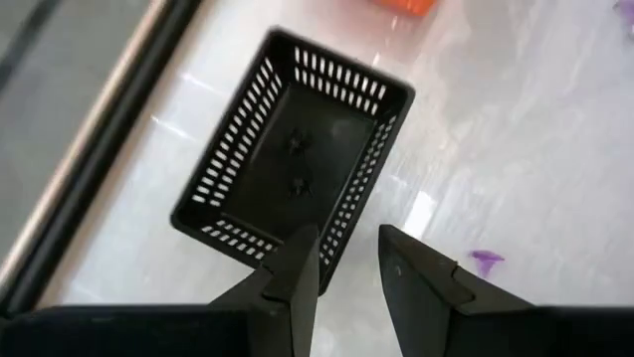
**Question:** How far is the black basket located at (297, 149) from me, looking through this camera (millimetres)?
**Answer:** 268

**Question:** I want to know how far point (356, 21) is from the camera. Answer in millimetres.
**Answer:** 287

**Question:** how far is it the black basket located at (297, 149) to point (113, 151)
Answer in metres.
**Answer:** 0.154

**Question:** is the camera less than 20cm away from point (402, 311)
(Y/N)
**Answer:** Y

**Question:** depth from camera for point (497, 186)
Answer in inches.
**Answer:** 10.4

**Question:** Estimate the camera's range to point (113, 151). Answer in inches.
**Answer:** 10.7

